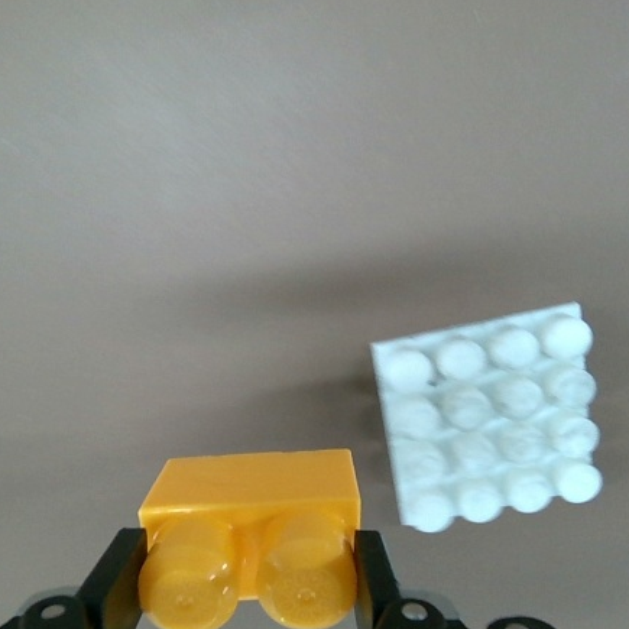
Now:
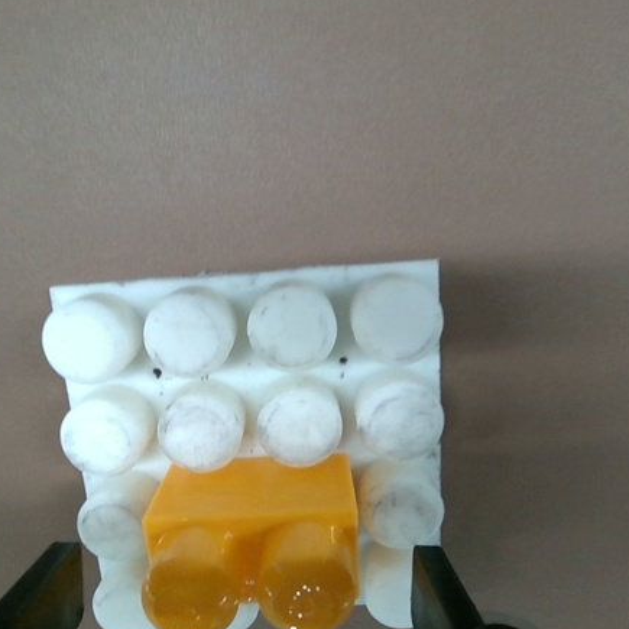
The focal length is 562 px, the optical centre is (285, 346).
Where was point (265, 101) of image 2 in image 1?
[489, 232]
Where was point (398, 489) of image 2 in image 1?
[572, 430]
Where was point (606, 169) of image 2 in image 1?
out of view
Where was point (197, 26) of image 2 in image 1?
[454, 197]
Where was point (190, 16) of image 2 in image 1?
[450, 192]
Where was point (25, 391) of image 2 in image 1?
[348, 398]
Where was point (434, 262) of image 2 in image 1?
[574, 304]
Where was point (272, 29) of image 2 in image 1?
[493, 195]
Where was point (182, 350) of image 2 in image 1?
[460, 367]
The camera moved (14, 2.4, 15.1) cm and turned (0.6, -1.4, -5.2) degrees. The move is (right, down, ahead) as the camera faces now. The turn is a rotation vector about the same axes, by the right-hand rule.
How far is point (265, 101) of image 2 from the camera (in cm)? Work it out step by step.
In image 1: (489, 232)
Lens distortion: small
Without the rotation = (489, 232) rotated by (-0.6, 1.4, 5.2) degrees = (514, 257)
Shift in x = 514 - 265 = 249 px
Pixels from centre = 514 - 285 = 229 px
Depth = (focal length × move right - pixels from centre × move ahead) / shift = (562 × 14 - 229 × 15.1) / 249 = (7868 - 3457.9) / 249 = 4410.1 / 249 = 17.7 cm
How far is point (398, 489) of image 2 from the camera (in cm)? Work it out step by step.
In image 1: (572, 430)
Lens distortion: small
Without the rotation = (572, 430) rotated by (-0.6, 1.4, 5.2) degrees = (581, 464)
Shift in x = 581 - 398 = 183 px
Pixels from centre = 581 - 285 = 296 px
Depth = (focal length × move right - pixels from centre × move ahead) / shift = (562 × 14 - 296 × 15.1) / 183 = (7868 - 4469.6) / 183 = 3398.4 / 183 = 18.6 cm
